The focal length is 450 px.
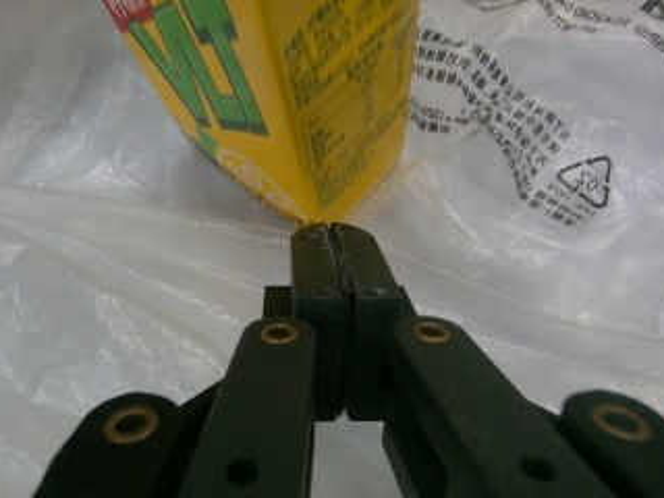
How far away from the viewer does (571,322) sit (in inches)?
4.78

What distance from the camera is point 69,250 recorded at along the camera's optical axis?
150 mm

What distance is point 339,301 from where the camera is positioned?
7.8 centimetres

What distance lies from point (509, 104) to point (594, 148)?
27 mm

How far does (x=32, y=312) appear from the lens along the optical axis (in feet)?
0.465

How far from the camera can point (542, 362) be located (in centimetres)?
11.9

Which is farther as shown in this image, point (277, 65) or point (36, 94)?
point (36, 94)

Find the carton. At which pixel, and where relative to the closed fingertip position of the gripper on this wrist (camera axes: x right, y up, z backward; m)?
(299, 94), offset (-0.007, 0.038, 0.028)

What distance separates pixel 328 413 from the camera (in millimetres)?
82

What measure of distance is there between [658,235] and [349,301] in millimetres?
96

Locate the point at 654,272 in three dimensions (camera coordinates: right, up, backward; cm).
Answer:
(8.3, -0.6, -12.1)

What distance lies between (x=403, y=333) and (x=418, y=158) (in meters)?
0.083

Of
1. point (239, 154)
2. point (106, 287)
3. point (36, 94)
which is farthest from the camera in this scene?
point (36, 94)

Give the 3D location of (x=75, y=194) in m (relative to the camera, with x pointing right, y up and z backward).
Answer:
(-0.094, 0.020, -0.158)

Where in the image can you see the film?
(71,312)

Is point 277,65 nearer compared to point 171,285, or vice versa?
point 277,65

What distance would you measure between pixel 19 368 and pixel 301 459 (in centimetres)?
12.8

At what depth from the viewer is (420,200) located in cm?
14.1

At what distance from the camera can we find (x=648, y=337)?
11.6 centimetres
